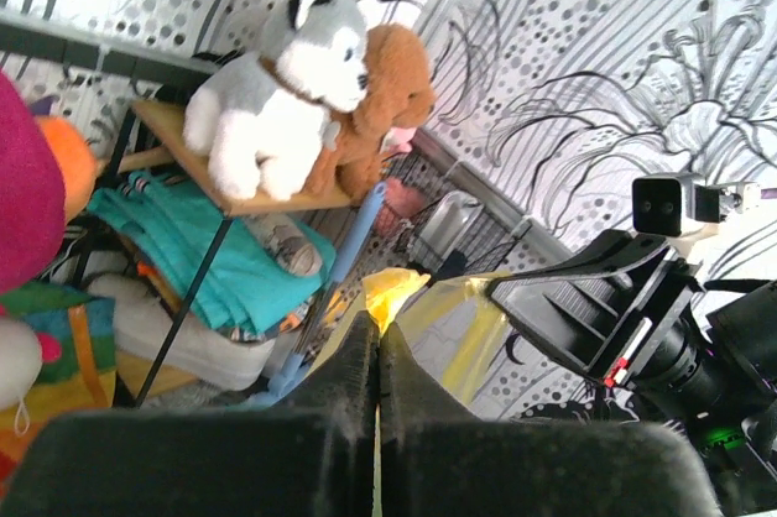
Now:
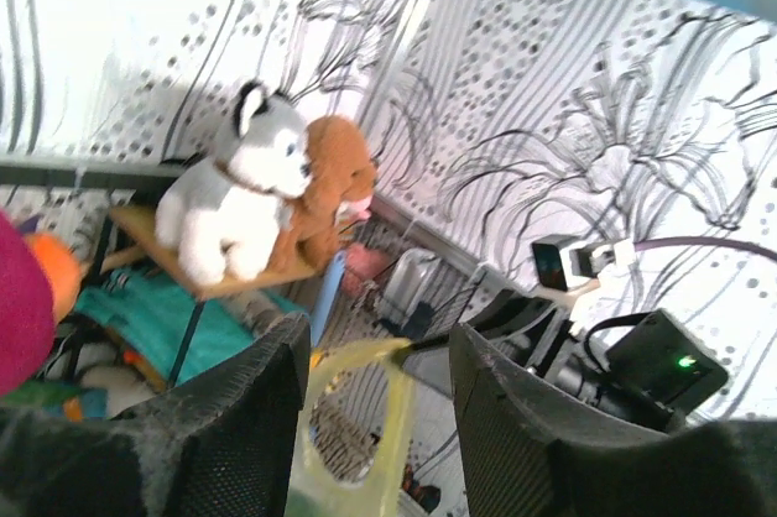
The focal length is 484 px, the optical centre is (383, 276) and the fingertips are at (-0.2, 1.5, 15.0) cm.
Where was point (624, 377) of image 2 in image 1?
[730, 346]
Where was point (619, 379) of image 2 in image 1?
[723, 347]
